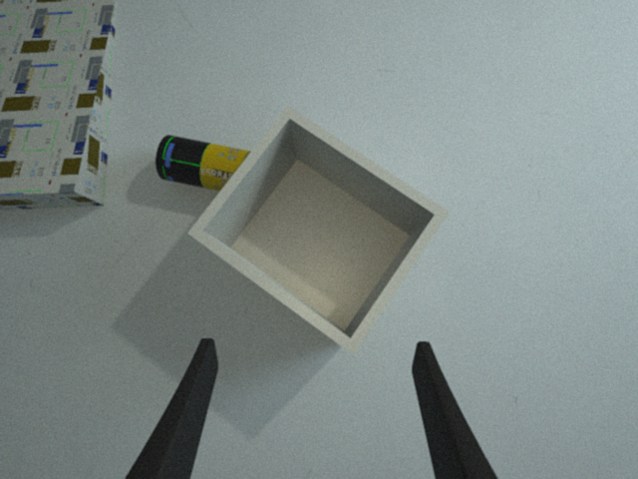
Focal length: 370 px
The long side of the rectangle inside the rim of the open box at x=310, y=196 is 102 mm.
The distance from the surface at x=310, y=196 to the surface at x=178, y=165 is 95 mm.
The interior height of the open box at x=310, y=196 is 63 mm.
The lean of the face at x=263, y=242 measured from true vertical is 90 deg.
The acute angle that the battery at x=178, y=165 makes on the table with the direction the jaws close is 11 deg.
